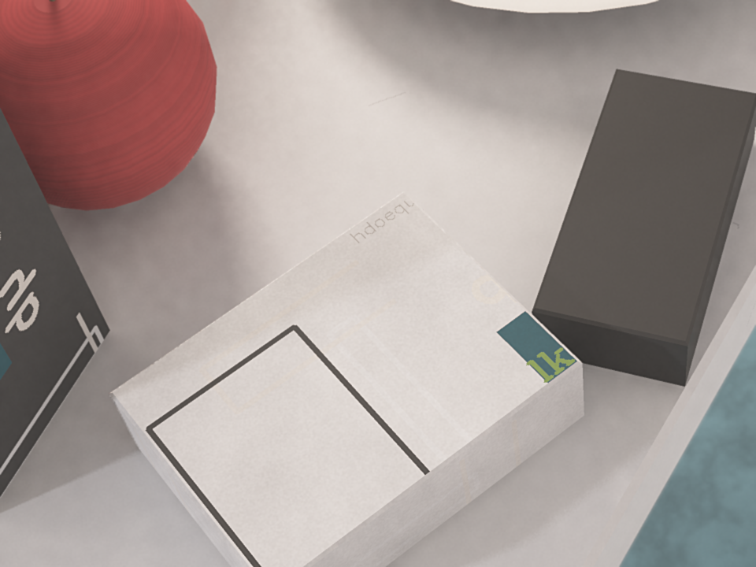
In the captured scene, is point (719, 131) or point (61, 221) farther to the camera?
point (61, 221)

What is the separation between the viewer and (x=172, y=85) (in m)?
0.410

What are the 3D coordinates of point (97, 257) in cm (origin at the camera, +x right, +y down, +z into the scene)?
(-7.9, -0.7, 44.0)

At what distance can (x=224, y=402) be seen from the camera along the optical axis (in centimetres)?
37.7

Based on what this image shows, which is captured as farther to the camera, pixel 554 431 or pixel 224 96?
pixel 224 96

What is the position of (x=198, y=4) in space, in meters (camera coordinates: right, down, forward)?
(-0.056, -0.087, 0.492)

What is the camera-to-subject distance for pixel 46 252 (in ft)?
1.260

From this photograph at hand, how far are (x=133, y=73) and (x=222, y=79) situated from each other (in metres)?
0.071

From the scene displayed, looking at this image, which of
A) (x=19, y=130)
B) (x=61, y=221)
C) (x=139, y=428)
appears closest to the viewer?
(x=139, y=428)

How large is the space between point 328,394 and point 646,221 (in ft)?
0.306

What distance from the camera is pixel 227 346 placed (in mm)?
386

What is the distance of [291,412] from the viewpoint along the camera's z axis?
37.3 centimetres

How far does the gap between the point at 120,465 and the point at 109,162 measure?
0.079 meters

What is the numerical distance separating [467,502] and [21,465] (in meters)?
0.116

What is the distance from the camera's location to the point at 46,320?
39.4cm

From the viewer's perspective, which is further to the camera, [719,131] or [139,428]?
[719,131]

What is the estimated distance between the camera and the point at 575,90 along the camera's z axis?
1.485 ft

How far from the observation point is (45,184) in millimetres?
416

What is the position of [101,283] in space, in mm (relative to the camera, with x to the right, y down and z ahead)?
(-76, 0, 435)

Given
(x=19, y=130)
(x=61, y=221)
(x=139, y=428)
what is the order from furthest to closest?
(x=61, y=221), (x=19, y=130), (x=139, y=428)

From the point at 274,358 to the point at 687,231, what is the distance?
0.355 feet

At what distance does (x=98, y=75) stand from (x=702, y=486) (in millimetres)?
838

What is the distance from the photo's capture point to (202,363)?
38.4 cm
